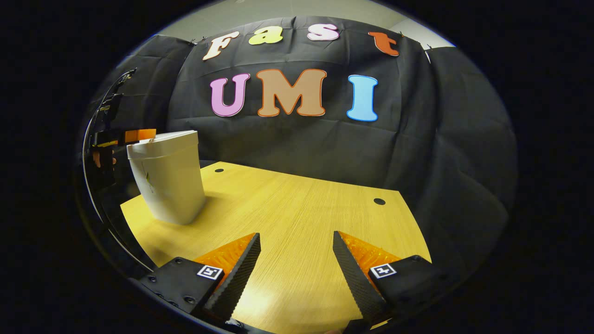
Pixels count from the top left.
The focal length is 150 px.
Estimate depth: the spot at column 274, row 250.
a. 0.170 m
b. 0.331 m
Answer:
b.
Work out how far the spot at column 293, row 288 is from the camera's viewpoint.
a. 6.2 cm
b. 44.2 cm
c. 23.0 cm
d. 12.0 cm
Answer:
c.
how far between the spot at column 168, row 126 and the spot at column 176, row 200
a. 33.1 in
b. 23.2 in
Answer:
a.
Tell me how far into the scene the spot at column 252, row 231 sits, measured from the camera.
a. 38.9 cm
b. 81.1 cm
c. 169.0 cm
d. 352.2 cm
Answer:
a.
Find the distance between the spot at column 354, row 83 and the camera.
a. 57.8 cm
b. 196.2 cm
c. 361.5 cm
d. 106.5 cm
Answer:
a.
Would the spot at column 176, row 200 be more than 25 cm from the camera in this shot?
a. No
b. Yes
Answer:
b.
